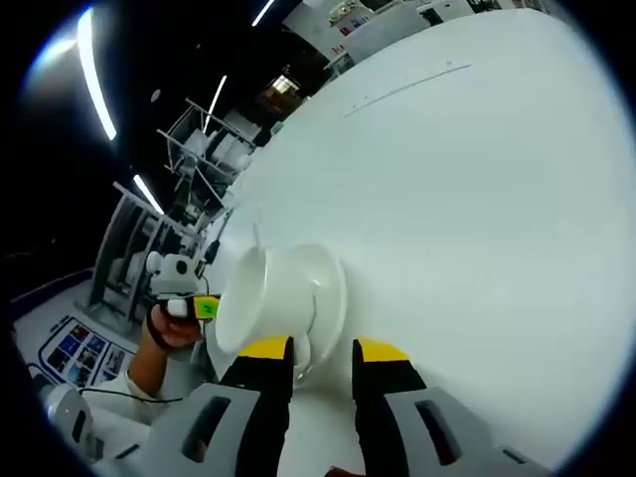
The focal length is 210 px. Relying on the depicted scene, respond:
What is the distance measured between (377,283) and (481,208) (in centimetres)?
10.2

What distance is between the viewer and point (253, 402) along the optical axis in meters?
0.050

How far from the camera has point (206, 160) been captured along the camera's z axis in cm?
223.2

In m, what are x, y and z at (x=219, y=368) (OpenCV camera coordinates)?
(-0.191, 0.237, 0.301)

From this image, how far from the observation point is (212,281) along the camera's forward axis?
587mm

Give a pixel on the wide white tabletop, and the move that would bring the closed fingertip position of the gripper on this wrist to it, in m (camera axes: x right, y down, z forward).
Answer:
[467, 199], offset (0.101, -0.087, 0.004)

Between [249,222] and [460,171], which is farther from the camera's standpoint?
[249,222]

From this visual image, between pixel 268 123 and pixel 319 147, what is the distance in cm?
527.4

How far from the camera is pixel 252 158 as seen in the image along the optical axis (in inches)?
54.04

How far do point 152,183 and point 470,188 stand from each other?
18.505 ft

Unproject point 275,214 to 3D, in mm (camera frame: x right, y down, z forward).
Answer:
(-94, -52, 414)

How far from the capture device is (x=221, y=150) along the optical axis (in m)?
2.328

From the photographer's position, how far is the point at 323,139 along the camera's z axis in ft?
1.421

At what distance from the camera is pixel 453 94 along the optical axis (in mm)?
186

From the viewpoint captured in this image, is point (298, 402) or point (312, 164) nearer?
point (298, 402)

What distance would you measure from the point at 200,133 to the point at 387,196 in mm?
3267

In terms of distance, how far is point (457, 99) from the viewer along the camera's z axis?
17.7 centimetres

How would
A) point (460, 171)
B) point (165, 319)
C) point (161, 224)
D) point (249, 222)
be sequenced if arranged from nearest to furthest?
point (460, 171) < point (165, 319) < point (249, 222) < point (161, 224)

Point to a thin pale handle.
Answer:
(255, 235)
